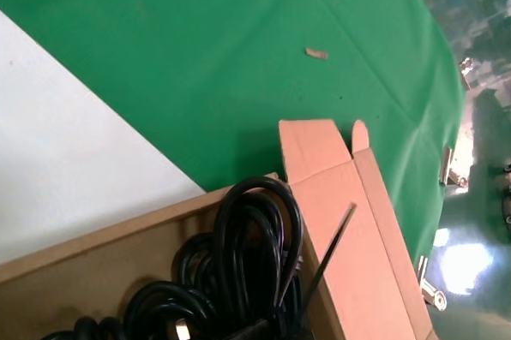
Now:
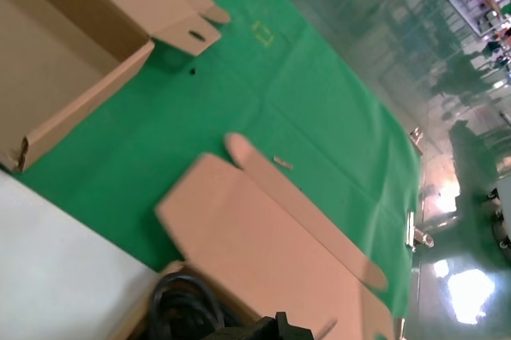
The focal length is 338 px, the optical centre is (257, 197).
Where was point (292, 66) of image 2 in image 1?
out of view
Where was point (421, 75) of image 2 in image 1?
[457, 34]
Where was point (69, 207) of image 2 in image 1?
[30, 24]
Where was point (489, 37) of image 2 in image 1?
out of view
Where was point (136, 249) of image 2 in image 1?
[122, 104]
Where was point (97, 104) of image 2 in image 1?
out of view
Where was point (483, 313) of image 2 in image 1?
[474, 286]
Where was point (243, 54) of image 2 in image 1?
out of view
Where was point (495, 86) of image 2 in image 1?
out of view
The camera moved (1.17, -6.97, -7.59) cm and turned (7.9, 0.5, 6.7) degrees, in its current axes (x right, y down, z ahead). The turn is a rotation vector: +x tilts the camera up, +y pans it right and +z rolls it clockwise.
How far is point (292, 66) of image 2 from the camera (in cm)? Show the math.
In image 1: out of view, so can't triangulate
Depth by eye ≈ 58.3 cm
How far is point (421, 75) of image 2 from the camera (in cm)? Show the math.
In image 1: (457, 34)
Lens distortion: small
With the camera's turn undone = (457, 34) rotated by (-7.9, -0.5, -6.7) degrees = (425, 69)
Parallax in y = 69 - 75 = -6 px, too small to triangulate
Depth by eye ≈ 349.4 cm
